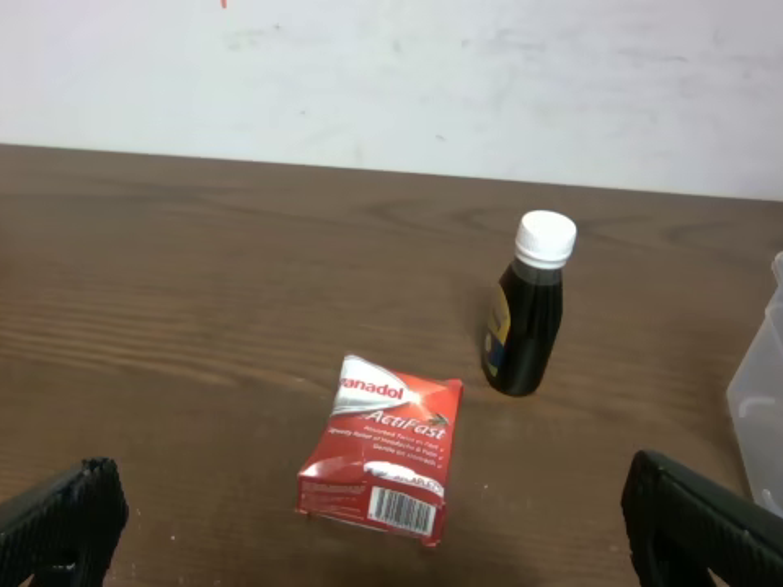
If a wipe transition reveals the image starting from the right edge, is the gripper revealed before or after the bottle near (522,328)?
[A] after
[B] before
A
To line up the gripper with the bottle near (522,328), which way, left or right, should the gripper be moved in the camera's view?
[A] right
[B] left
A
